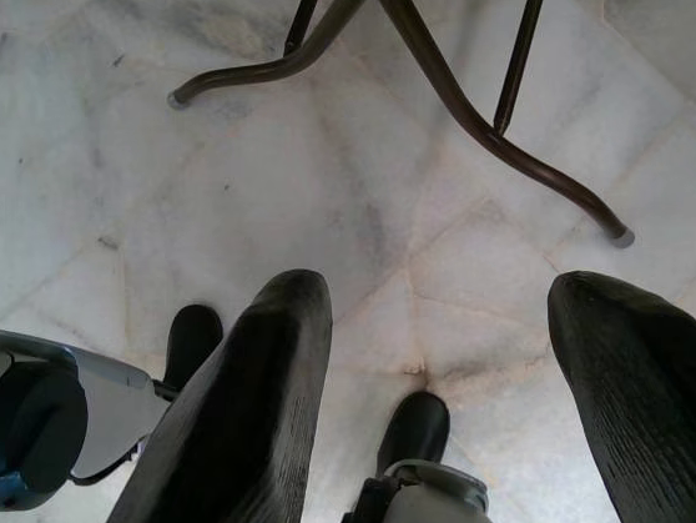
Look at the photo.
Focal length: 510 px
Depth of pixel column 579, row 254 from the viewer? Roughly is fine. 25 in
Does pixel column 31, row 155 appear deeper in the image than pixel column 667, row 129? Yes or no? yes
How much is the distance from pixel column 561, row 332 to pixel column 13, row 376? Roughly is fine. 12 in
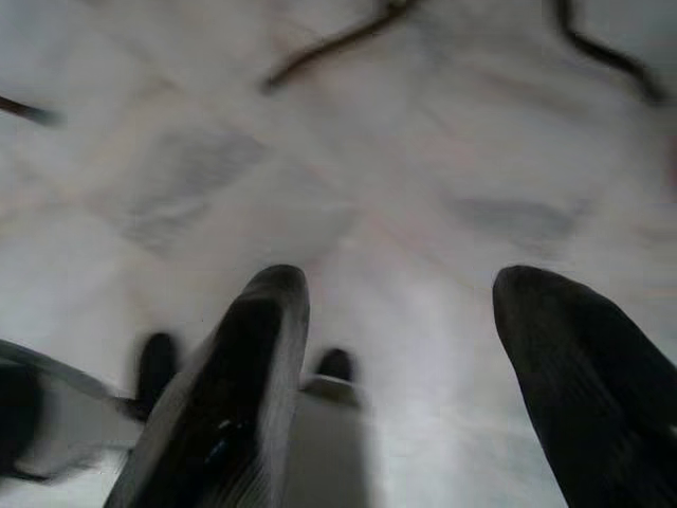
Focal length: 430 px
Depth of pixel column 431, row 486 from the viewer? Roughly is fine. 22 in
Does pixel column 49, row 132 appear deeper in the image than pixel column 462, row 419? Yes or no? yes
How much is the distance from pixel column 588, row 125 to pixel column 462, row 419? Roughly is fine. 22 in
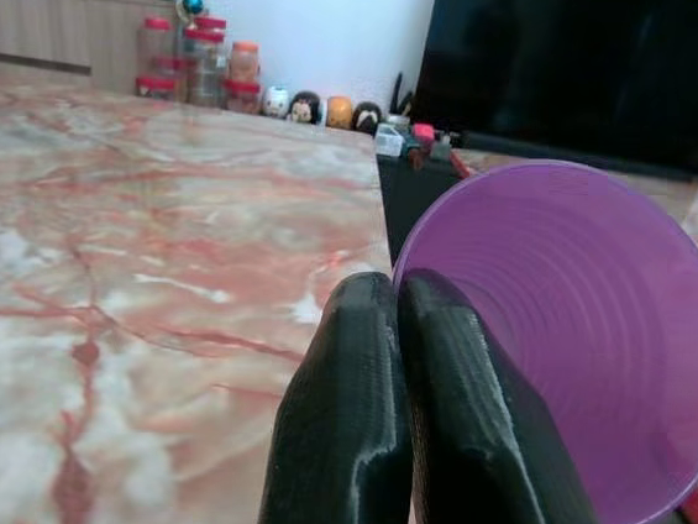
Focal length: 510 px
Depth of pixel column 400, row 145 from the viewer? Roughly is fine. 57 in
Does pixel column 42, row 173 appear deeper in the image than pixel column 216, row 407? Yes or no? yes
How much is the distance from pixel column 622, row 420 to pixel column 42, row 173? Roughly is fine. 23 in
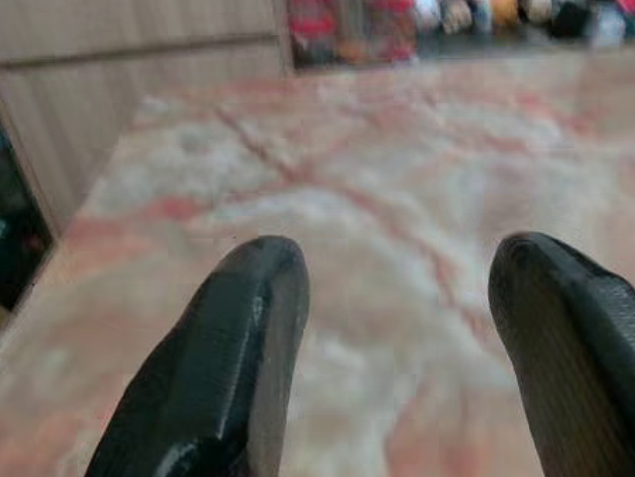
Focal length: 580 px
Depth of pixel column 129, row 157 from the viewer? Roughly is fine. 25 in
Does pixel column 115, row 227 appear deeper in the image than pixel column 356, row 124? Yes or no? no
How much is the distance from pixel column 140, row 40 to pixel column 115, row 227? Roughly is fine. 26 in
